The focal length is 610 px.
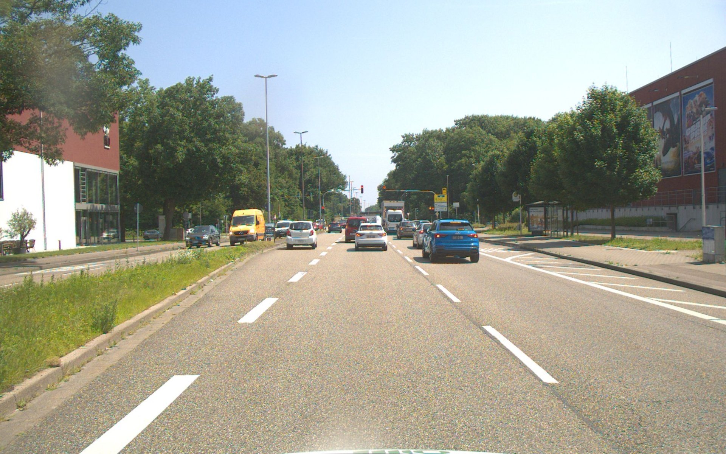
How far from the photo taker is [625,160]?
106 ft

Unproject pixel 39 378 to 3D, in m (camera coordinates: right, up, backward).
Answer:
(-2.98, -1.34, -5.53)

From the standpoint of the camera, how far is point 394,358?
6886mm

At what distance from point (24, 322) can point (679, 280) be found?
14345 millimetres

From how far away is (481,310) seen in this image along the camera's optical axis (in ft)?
34.5

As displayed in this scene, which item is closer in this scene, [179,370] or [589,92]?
[179,370]

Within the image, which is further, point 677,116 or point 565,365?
point 677,116

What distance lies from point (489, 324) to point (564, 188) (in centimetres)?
3353

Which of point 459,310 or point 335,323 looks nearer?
point 335,323

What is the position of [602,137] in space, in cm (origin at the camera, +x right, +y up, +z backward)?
(1212, 426, -3170)

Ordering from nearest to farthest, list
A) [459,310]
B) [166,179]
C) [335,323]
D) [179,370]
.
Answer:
[179,370] < [335,323] < [459,310] < [166,179]

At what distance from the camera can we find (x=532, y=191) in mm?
42695

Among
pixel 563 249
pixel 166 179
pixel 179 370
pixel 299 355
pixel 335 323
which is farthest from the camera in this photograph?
pixel 166 179

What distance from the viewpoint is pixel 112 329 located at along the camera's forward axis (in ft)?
25.9

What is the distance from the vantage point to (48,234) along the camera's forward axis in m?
49.7

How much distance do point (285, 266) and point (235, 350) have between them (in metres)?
13.4

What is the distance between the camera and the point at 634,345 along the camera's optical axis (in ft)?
25.1

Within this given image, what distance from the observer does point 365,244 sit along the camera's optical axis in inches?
1246

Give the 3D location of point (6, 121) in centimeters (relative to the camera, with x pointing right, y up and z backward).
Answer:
(-1678, 451, -2827)

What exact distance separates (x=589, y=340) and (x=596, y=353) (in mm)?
709

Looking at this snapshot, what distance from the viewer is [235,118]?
203 ft

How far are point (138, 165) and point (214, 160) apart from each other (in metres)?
7.72

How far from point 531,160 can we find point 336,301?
3895cm
